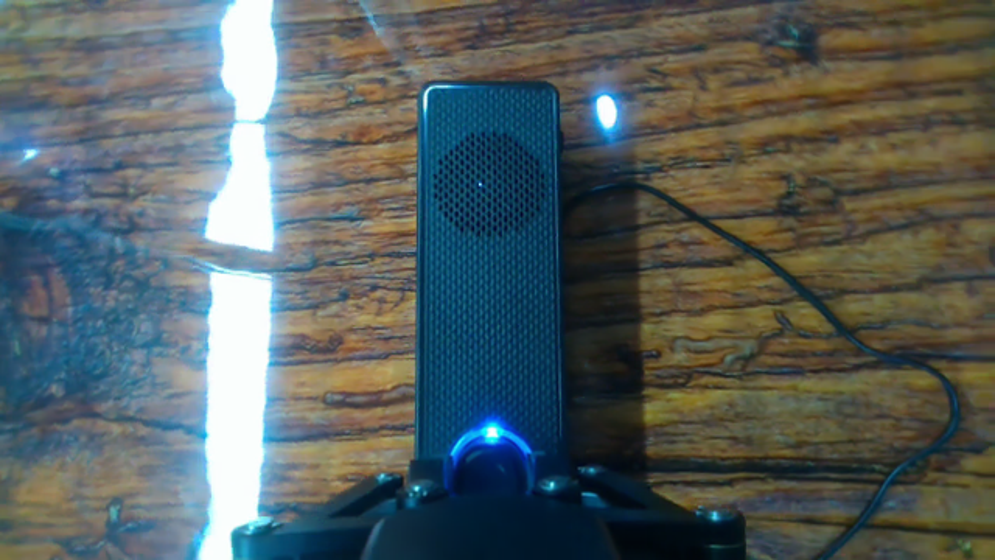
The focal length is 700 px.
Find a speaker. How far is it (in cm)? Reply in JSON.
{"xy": [488, 381], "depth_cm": 26.9}
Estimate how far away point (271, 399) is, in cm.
34.0
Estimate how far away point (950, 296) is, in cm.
31.2
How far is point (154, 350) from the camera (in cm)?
34.9
